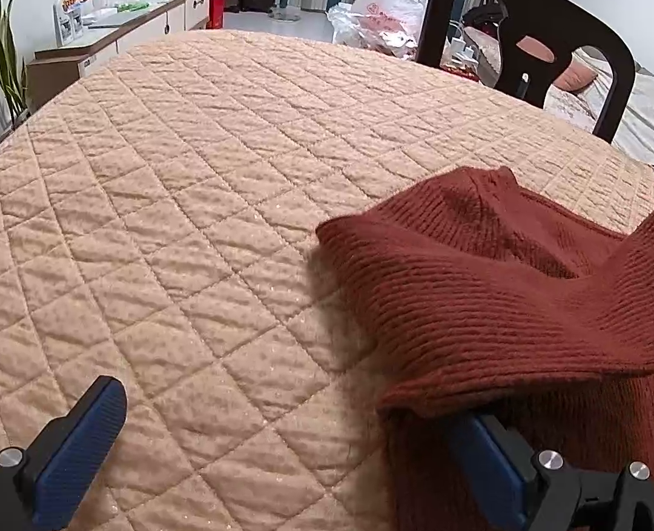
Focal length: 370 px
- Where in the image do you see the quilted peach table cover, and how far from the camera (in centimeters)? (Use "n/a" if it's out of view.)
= (163, 217), 16.7 cm
